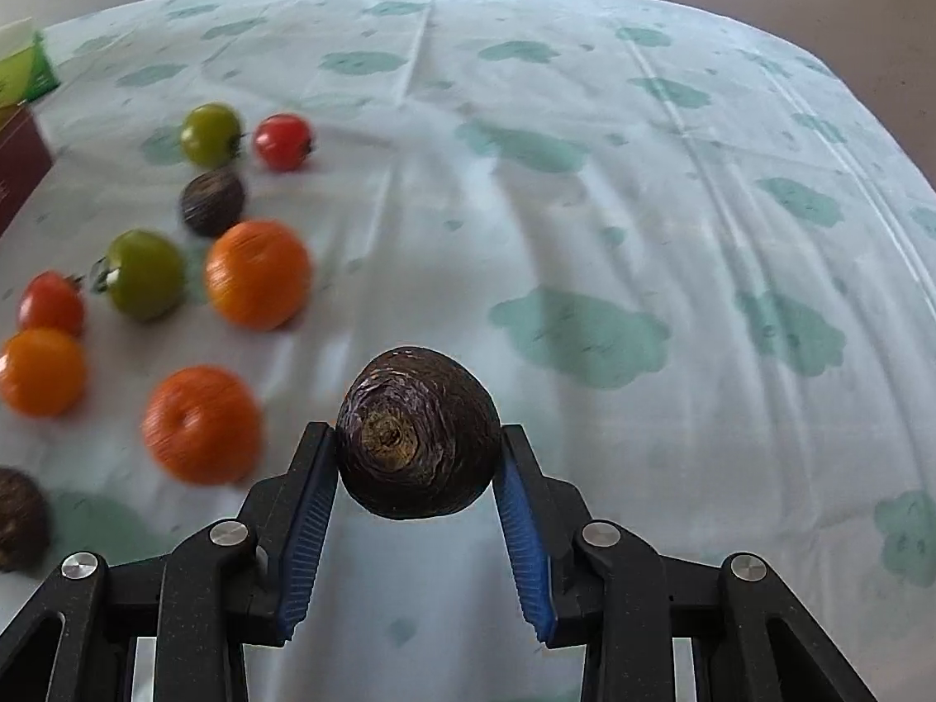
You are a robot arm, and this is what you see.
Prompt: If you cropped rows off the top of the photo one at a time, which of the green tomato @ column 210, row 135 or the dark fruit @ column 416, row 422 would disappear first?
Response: the green tomato

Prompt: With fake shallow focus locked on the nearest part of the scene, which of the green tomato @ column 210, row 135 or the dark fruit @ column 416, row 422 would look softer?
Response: the green tomato

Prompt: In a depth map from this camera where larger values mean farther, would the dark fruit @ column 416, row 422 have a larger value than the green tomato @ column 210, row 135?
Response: no

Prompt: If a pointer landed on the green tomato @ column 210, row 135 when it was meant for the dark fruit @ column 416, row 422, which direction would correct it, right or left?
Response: right

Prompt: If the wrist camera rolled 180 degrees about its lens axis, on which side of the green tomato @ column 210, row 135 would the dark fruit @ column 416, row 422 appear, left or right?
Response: left

